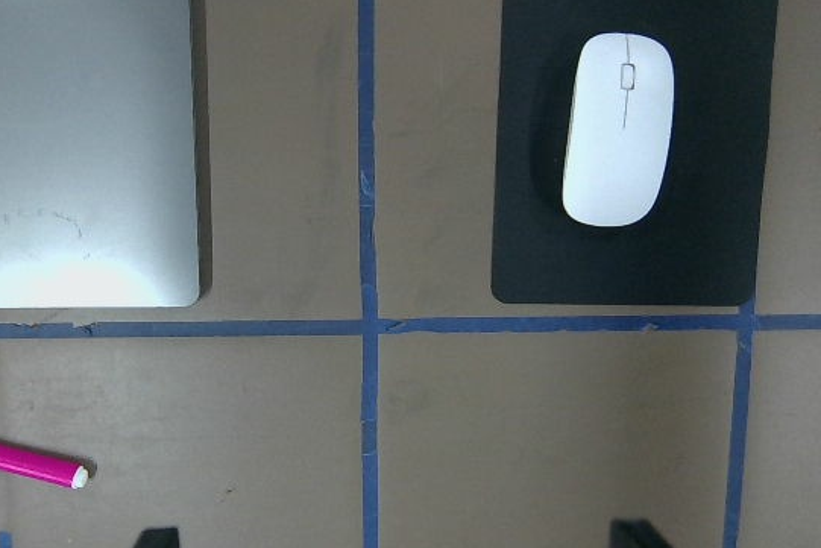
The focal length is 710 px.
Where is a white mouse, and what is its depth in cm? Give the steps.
Pixel: (619, 126)
Endpoints: (608, 225), (632, 34)
Apparent size = sqrt((632 - 608)**2 + (225 - 34)**2) = 193 px
Actual size ~ 11.1 cm
Depth = focal length * actual size / apparent size = 710 * 11.1 / 193 = 40.8 cm
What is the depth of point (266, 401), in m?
0.46
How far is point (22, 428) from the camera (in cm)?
46.4
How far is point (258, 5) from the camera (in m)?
0.42
